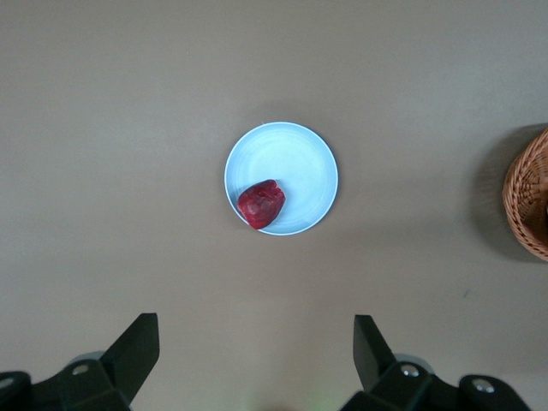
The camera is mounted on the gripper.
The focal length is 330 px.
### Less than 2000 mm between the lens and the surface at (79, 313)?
Yes.

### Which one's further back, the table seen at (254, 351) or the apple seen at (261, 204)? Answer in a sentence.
The table is further away.

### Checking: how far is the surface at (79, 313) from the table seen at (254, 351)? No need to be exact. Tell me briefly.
Somewhere around 373 mm.

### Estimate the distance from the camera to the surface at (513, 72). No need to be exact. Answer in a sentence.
That's 555 mm.

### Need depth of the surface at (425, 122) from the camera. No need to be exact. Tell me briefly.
Looks like 577 mm.

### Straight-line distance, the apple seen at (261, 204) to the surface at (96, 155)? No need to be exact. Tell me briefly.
About 340 mm, straight-line.

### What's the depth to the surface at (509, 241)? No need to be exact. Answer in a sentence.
Its depth is about 604 mm.

